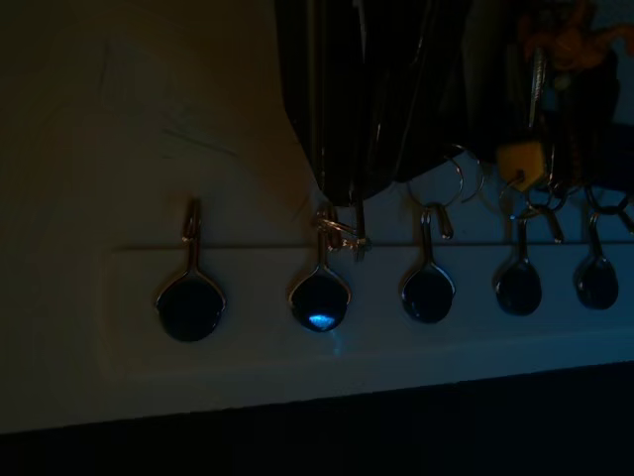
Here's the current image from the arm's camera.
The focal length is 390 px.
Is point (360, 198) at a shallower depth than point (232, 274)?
Yes
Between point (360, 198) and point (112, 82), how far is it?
95 millimeters
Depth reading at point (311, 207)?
142 millimeters
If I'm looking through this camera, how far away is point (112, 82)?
130 millimeters
